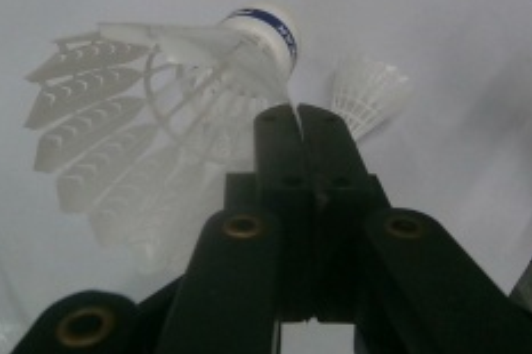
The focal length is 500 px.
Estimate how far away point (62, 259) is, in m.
0.288
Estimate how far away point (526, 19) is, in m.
0.505
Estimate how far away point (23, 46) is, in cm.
32.2
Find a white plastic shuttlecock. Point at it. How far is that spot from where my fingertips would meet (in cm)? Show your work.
Where the fingertips would meet: pixel (292, 145), depth ≈ 11.2 cm
White plastic shuttlecock: pixel (373, 87), depth ≈ 35.2 cm
Forward = object depth - fingertip depth = 35.2 - 11.2 = 24.0 cm
Right of the fingertips ≈ 8.1 cm
Down from the fingertips ≈ -2.6 cm
Distance = √(forward² + right² + down²) = √(24.0² + 8.1² + (-2.6)²) = 25.5 cm
